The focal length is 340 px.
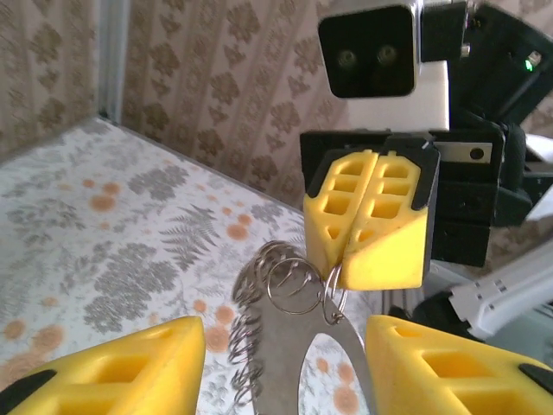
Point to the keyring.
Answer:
[285,373]

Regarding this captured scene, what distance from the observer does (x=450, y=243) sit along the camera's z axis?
175 mm

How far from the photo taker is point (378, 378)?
84mm

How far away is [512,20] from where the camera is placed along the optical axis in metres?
0.195

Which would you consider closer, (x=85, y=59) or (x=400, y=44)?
(x=400, y=44)

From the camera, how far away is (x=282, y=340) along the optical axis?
134 mm

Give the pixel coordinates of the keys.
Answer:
[244,322]

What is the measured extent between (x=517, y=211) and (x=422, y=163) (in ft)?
0.524

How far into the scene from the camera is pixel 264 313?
0.137 metres

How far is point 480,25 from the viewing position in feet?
0.658

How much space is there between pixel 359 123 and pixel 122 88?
0.754 meters

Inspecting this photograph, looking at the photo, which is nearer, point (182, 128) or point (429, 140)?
point (429, 140)

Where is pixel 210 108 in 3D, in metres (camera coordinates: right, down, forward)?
(-0.153, -0.221, 0.746)

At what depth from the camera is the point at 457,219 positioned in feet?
0.562

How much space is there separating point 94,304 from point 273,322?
406 mm

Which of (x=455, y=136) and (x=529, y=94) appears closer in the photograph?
(x=455, y=136)

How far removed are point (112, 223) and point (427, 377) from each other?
22.71 inches

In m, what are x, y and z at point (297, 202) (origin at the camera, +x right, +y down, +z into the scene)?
(0.044, -0.013, 0.824)

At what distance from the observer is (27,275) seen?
17.43 inches
